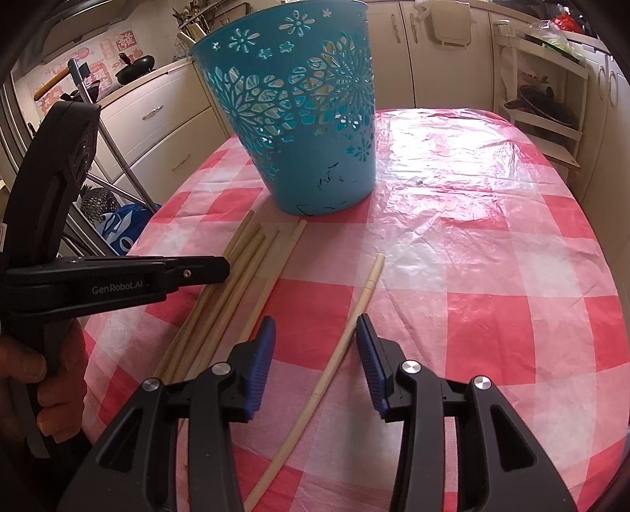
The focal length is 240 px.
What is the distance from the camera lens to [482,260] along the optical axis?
5.21 inches

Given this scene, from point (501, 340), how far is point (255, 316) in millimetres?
148

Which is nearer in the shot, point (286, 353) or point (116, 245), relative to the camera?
point (286, 353)

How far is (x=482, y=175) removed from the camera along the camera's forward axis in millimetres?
182

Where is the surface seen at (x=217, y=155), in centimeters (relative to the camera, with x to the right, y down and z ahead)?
(-16.0, -17.5, 34.0)

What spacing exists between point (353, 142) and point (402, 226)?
0.069 metres

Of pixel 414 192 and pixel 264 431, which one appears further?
pixel 414 192

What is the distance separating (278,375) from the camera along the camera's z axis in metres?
0.121

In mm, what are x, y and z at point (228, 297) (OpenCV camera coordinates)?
(-62, 23, 161)

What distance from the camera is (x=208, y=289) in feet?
0.553

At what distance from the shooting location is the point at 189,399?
0.066m

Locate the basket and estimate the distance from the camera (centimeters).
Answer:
[307,130], 13.5 centimeters

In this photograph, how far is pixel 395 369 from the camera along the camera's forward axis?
0.080m

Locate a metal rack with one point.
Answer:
(124, 190)

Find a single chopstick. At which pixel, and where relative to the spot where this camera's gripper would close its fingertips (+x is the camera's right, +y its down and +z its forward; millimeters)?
[347,331], offset (16, 1, 0)

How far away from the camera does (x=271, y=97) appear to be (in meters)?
0.116

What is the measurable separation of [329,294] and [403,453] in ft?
0.350

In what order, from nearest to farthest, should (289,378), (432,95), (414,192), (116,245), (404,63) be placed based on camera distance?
(289,378), (414,192), (116,245), (404,63), (432,95)

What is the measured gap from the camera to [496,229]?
0.143 metres

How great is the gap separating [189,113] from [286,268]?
137.8 centimetres
